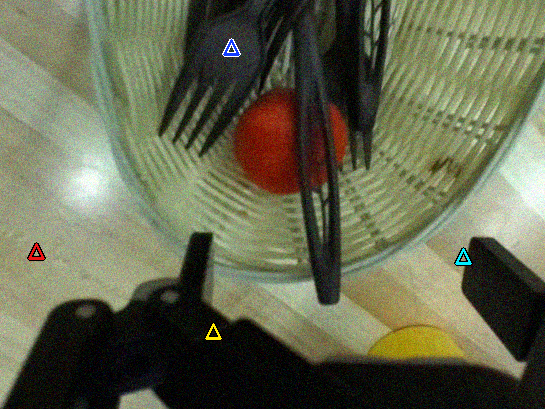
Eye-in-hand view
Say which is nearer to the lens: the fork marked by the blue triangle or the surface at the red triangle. fork marked by the blue triangle
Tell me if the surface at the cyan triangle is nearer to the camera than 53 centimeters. yes
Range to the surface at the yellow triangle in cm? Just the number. 9.4
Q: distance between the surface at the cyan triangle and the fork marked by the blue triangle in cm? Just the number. 18.5
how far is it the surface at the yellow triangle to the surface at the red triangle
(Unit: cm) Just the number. 19.0
